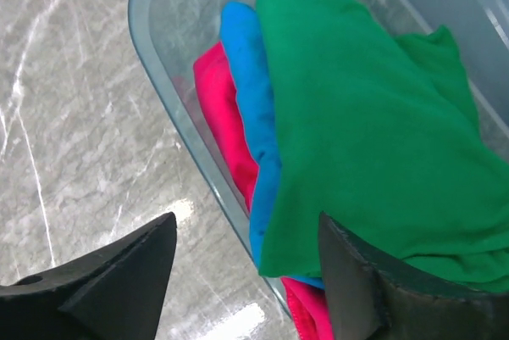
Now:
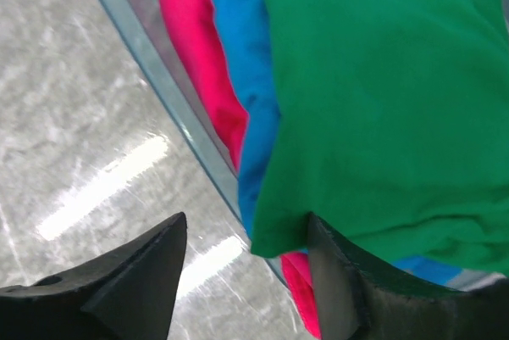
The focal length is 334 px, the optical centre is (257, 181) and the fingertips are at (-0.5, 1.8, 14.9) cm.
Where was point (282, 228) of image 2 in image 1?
[285, 253]
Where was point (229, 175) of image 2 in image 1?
[246, 222]
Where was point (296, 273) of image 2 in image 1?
[299, 304]
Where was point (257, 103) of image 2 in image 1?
[265, 157]
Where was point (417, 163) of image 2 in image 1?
[394, 206]
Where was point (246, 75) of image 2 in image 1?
[258, 137]
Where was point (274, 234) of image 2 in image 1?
[279, 257]
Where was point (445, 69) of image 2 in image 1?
[410, 133]
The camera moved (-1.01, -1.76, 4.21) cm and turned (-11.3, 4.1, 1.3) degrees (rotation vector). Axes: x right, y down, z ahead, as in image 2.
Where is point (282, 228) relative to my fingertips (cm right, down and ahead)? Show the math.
Same point in image 1: (285, 253)
Lens distortion: small
Corrected for the turn = (285, 253) rotated by (11.3, -4.1, -1.3) degrees = (261, 186)
Parallax in y = 186 - 228 = -42 px
Pixels from centre = 186 - 181 = 5 px
Depth = (focal length * move down - pixels from centre * move ahead) / parallax = (334 * (-1.76) - 5 * 4.21) / (-42) = (-587.84 - 21.05) / (-42) = -608.89 / (-42) = 14.5 cm
Right of the camera = (x - centre x) * depth / focal length = (282 - 257) * 14.5 / 334 = 1.1 cm
Down from the camera = (y - centre y) * depth / focal length = (228 - 181) * 14.5 / 334 = 2.0 cm
Offset = (right, down, depth) - fingertips = (1.1, 2.0, 14.5) - (-0.5, 1.8, 14.9) = (1.6, 0.2, -0.4) cm
Between the fingers? yes
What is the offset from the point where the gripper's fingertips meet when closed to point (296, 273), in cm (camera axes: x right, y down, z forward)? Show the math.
Same point in image 1: (299, 304)
Lens distortion: small
Corrected for the turn = (299, 304) rotated by (11.3, -4.1, -1.3) degrees = (275, 232)
Parallax in y = 232 - 273 = -41 px
Pixels from centre = 232 - 181 = 51 px
Depth = (focal length * move down - pixels from centre * move ahead) / parallax = (334 * (-1.76) - 51 * 4.21) / (-41) = (-587.84 - 214.71) / (-41) = -802.55 / (-41) = 19.6 cm
Right of the camera = (x - centre x) * depth / focal length = (296 - 257) * 19.6 / 334 = 2.3 cm
Down from the camera = (y - centre y) * depth / focal length = (273 - 181) * 19.6 / 334 = 5.4 cm
Offset = (right, down, depth) - fingertips = (2.3, 5.4, 19.6) - (-0.5, 1.8, 14.9) = (2.8, 3.6, 4.7) cm
Between the fingers? no
